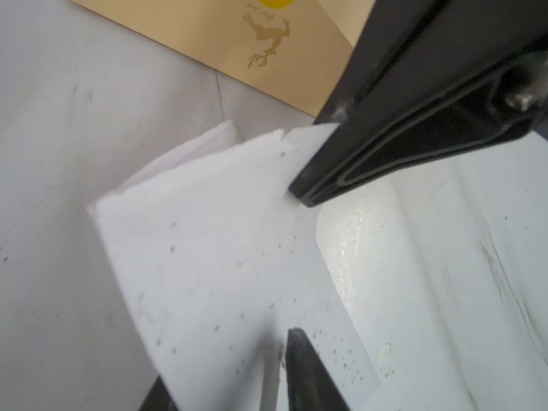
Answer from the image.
How far is pixel (118, 124) from me, looking through this camera? Report lengths in cm. Round it. Just the number.
15
Please tell me whether pixel (368, 156) or pixel (82, 139) is farther from the camera.
pixel (82, 139)
Which is nearer to us in this shot, pixel (39, 409) or pixel (239, 84)?
pixel (39, 409)
Tell me how far it is between pixel (219, 110) and pixel (368, 156). Report lengths in cm. Round it. Just the number.
10
When you look at this photo, can you tell me which of the two, pixel (219, 110) or pixel (60, 328), is positioned farther away from the camera that took it?
pixel (219, 110)
Estimate the real-world distance between pixel (118, 124) and pixel (82, 139). Report lengths in cm. Round it. Just the number.
2
